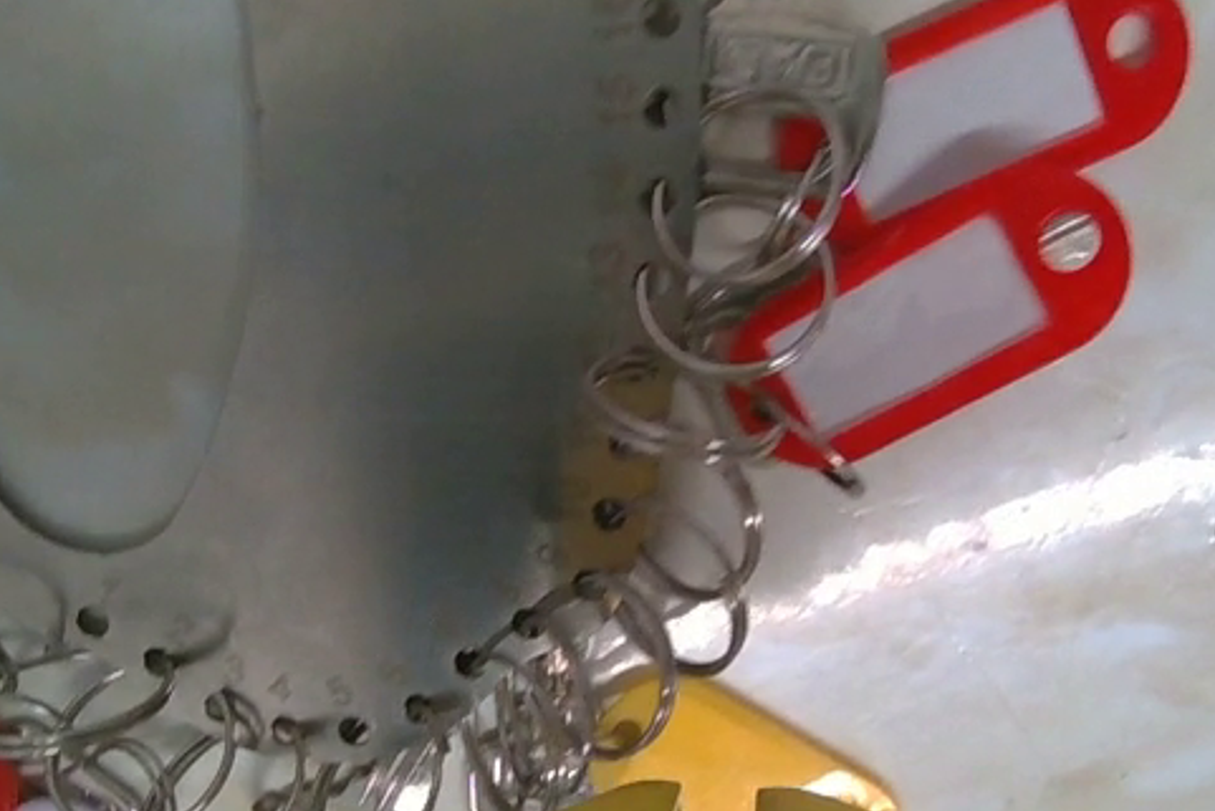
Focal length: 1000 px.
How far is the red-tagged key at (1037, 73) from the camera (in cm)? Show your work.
Physical span: about 3.7 cm
Opposite edges: (880, 125), (1185, 25)
Apparent span = sqrt((1185 - 880)^2 + (125 - 25)^2) = 321 px
Depth = focal length * physical span / apparent span = 1000 * 3.7 / 321 = 11.5 cm
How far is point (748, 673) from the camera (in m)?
0.14
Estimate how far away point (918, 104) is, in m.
0.12
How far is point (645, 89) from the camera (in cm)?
11.4
